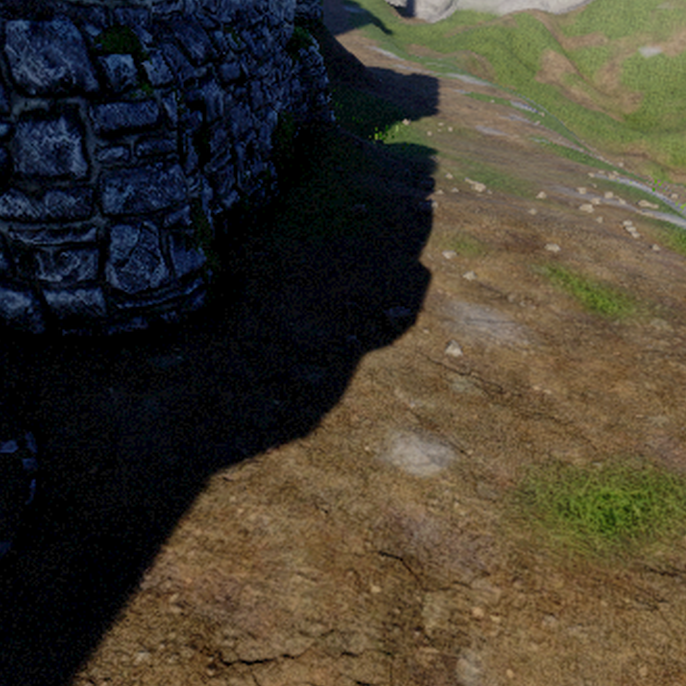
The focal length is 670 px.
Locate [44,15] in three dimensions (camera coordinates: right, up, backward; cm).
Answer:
(-295, 328, -659)

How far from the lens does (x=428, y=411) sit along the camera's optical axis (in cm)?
636

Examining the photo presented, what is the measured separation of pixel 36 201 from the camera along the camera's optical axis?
6404 millimetres

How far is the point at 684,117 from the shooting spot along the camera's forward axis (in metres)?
52.1

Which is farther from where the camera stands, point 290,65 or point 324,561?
point 290,65

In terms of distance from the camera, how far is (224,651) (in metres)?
4.13

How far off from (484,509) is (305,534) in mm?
1458

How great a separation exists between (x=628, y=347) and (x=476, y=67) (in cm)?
4895

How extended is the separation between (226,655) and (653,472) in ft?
13.2

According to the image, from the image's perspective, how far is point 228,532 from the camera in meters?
4.86

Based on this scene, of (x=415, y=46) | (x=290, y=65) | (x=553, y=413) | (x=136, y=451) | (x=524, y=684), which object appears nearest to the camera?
(x=524, y=684)

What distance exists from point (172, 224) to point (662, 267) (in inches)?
299

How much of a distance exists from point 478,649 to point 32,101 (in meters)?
5.86

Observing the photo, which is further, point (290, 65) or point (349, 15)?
point (349, 15)

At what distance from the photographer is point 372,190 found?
11.8m

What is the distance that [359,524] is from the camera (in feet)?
16.6

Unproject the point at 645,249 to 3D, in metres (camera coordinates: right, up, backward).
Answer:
(5.29, 1.66, -11.14)

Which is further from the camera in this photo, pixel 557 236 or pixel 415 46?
pixel 415 46

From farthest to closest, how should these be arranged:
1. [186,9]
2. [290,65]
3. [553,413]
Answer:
[290,65] > [186,9] > [553,413]

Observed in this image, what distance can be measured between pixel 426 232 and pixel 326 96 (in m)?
7.68

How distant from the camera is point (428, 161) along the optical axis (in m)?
16.8

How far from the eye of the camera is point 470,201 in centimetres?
1218

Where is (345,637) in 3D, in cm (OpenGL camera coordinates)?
(3, -176, -428)
